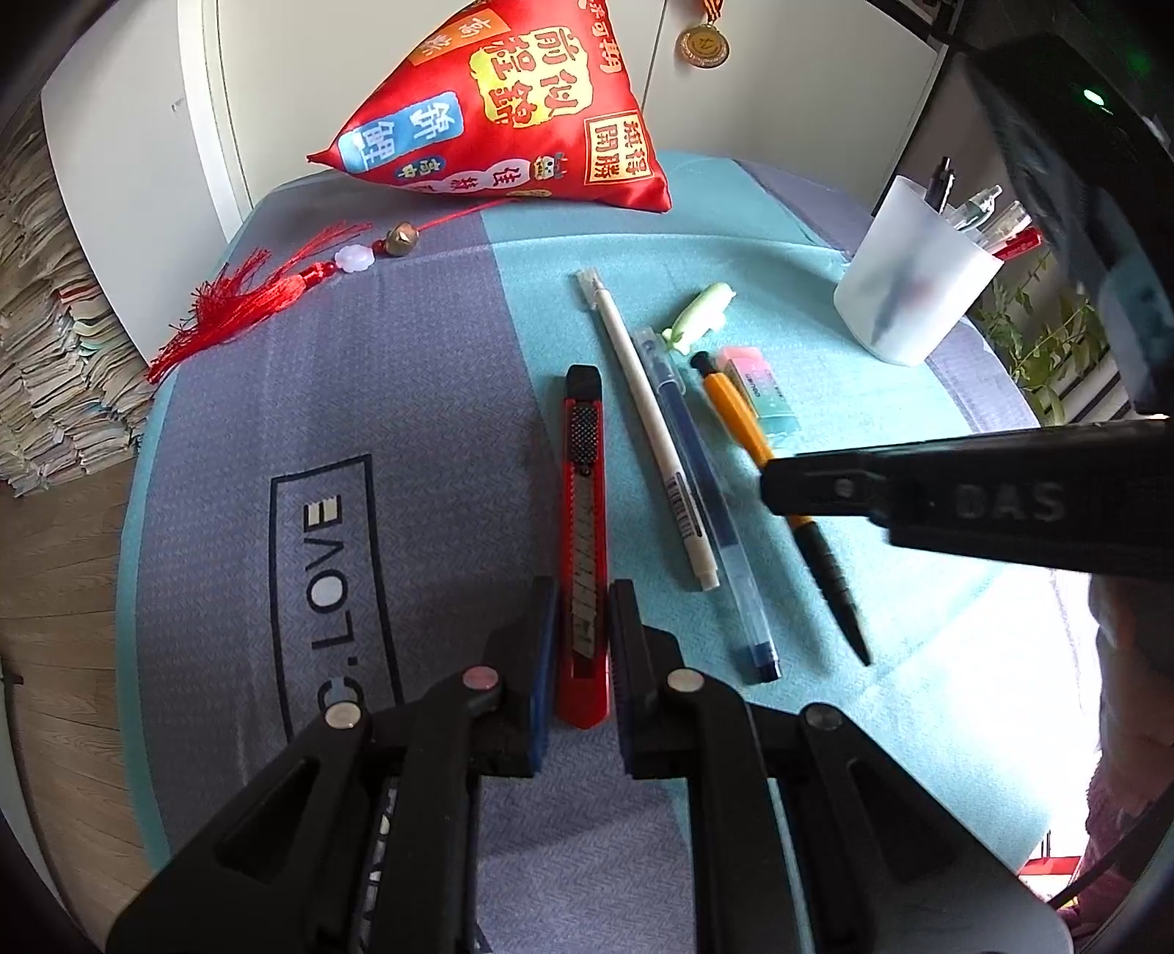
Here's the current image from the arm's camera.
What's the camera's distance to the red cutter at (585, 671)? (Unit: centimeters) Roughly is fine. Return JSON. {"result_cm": 11}
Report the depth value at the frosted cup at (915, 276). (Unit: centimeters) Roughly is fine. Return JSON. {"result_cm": 17}
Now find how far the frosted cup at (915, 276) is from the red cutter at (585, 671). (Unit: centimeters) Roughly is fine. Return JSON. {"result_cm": 24}
